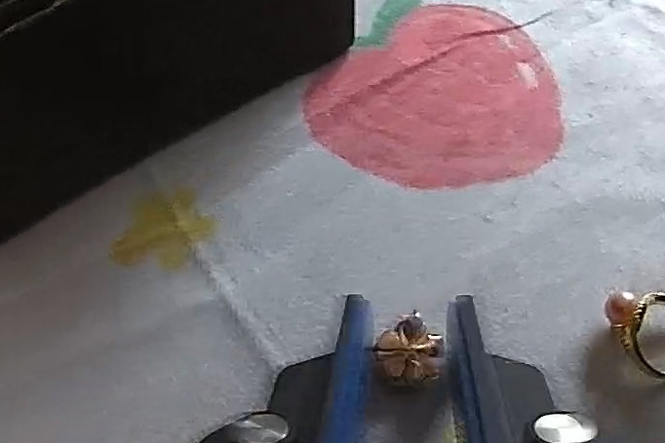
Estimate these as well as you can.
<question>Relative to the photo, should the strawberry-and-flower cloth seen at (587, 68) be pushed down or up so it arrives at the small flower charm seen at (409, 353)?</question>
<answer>Down</answer>
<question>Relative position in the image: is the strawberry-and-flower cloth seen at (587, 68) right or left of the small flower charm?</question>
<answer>Right</answer>
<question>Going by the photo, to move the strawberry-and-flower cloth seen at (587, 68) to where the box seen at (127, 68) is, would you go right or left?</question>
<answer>Left</answer>
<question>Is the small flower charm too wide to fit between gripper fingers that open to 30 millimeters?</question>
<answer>Nope</answer>
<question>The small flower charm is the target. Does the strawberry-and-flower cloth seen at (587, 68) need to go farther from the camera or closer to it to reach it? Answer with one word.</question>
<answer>Closer</answer>
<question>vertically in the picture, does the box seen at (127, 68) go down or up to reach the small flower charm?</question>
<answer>Down</answer>
